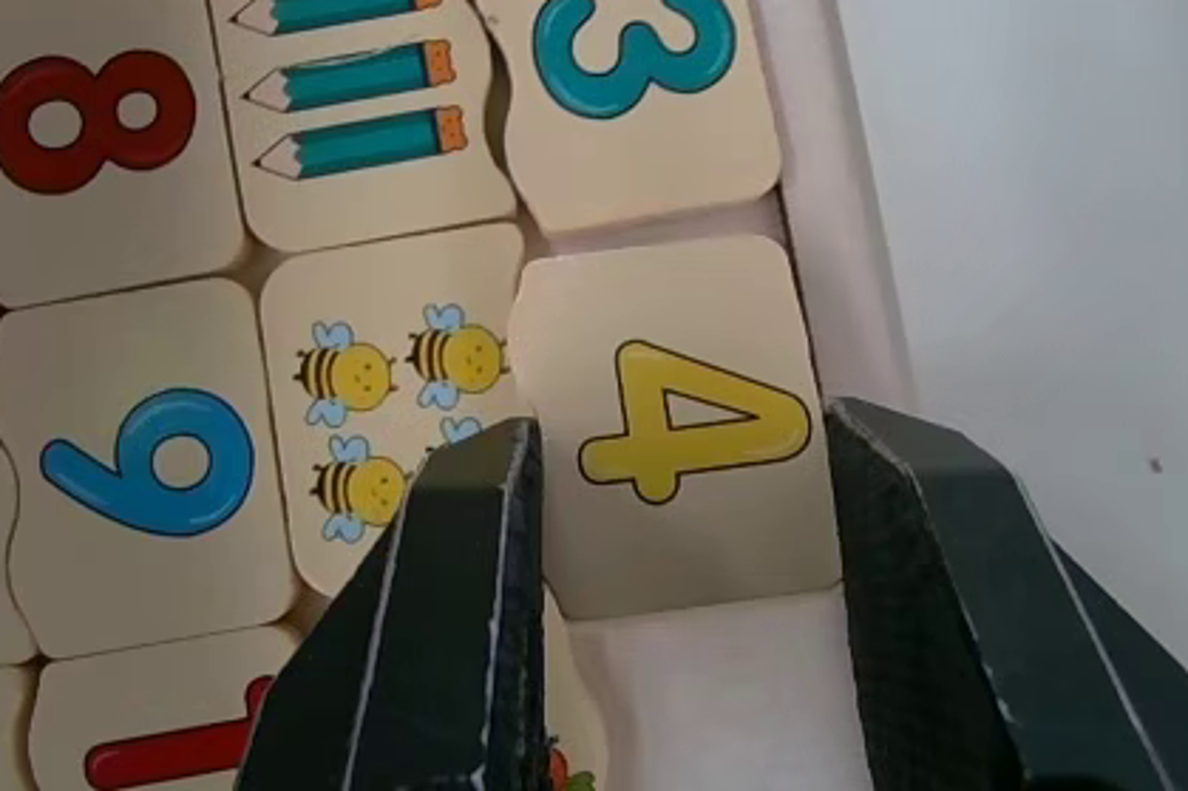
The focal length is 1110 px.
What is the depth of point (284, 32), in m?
0.115
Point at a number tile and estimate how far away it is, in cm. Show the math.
Position in the image: (613, 1)
Edges: (511, 75), (753, 28)
Apparent size = √((753 - 511)² + (75 - 28)²) = 247 px
Real size ≈ 2.6 cm
Distance = focal length · real size / apparent size = 1110 · 2.6 / 247 = 11.7 cm
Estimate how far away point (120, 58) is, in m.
0.114
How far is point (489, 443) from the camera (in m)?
0.095
